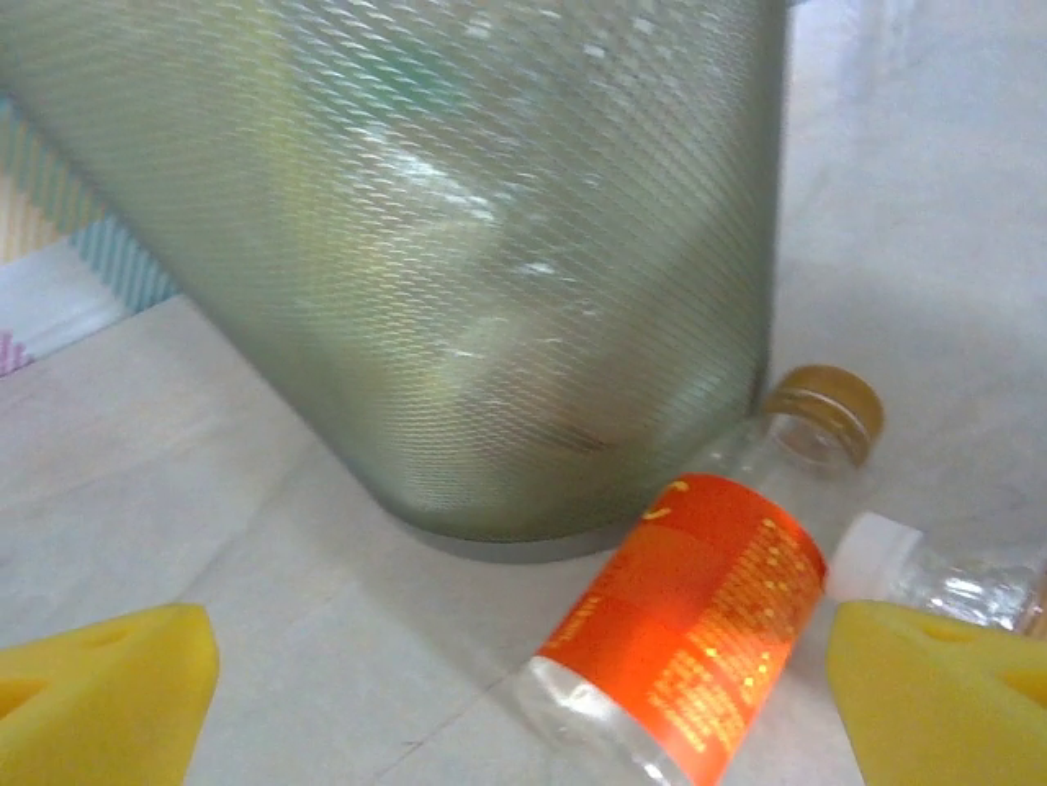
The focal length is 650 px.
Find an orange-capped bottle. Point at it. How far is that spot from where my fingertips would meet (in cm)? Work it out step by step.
Where the fingertips would meet: at (519, 638), depth ~ 9.3 cm
Orange-capped bottle: at (651, 678), depth ~ 16.2 cm
Forward = object depth - fingertip depth = 16.2 - 9.3 = 6.9 cm
Right of the fingertips ~ 3.4 cm
Down from the fingertips ~ 3.7 cm
Distance = sqrt(forward**2 + right**2 + down**2) = sqrt(6.9**2 + 3.4**2 + 3.7**2) = 8.5 cm
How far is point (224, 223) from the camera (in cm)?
15.6
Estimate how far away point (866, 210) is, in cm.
35.5
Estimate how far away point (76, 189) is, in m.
0.484
